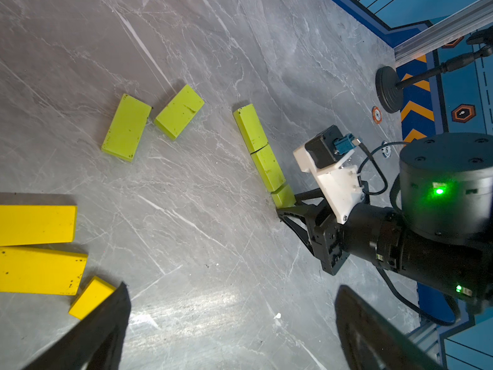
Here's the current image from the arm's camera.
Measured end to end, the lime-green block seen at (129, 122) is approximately 60 millimeters.
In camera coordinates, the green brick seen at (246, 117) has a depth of 297 millimeters.
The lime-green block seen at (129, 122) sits 218 millimeters from the camera.
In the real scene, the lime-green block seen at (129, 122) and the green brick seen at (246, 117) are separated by 150 millimeters, point to point.
